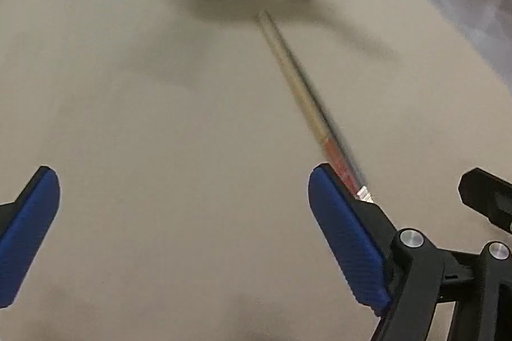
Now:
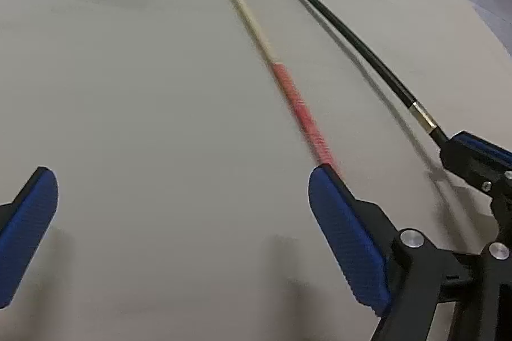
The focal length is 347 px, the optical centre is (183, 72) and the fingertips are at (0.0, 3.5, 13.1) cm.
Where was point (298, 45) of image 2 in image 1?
[336, 118]
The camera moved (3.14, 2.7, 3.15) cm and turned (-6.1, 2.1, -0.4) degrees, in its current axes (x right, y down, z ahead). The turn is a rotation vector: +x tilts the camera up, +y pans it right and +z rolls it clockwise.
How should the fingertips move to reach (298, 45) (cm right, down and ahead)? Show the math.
Same point in image 1: (336, 118)
Lens distortion: too large to triangulate
Depth by eye ≈ 21.3 cm
Right of the camera ≈ 7.4 cm
Down from the camera ≈ -1.7 cm
From the fingertips = (right, down, depth) - fingertips = (7.4, -1.7, 21.3) - (0.0, 3.5, 13.1) = (7.4, -5.2, 8.2) cm
Would the fingertips close on that exact spot? no
